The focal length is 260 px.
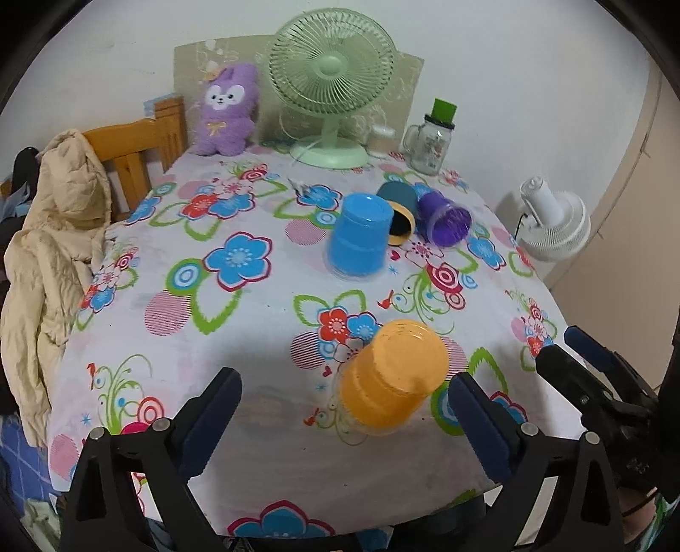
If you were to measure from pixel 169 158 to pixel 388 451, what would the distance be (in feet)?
2.397

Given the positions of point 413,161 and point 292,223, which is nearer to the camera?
point 292,223

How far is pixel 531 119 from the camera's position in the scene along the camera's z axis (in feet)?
1.689

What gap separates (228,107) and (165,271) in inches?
15.20

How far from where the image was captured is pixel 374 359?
14.9 centimetres

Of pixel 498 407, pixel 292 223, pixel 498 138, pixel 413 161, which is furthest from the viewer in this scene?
pixel 498 138

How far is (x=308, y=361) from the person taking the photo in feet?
0.741

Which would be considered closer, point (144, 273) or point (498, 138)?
point (144, 273)

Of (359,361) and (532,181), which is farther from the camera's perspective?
(532,181)

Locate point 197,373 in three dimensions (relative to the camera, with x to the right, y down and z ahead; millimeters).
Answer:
(-128, 68, 198)

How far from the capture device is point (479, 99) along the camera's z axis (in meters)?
0.490

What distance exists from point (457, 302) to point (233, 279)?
26.5 centimetres

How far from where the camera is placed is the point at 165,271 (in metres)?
0.259

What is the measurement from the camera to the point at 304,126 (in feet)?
1.785

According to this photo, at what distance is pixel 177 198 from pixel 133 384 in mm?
317

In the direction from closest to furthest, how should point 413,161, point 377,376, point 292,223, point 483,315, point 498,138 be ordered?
1. point 377,376
2. point 483,315
3. point 292,223
4. point 413,161
5. point 498,138

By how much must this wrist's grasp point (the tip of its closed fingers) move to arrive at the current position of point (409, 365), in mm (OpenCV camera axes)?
(40, 7, 20)

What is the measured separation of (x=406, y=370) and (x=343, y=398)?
0.071m

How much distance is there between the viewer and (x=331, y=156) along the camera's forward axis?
1.551ft

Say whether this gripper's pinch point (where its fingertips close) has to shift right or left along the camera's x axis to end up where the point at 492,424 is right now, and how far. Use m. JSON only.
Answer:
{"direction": "right", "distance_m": 0.051}

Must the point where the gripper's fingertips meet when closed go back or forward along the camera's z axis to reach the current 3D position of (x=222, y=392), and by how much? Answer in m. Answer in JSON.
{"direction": "back", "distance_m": 0.040}

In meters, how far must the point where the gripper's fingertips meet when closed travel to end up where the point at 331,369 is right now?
0.099

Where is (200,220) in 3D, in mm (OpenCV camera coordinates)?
(-204, -110, 324)

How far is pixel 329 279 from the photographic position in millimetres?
291

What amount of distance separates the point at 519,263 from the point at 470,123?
0.467m

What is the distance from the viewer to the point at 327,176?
45.3 cm

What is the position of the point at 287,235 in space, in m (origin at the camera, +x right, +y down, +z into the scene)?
(-0.071, -0.079, 0.326)
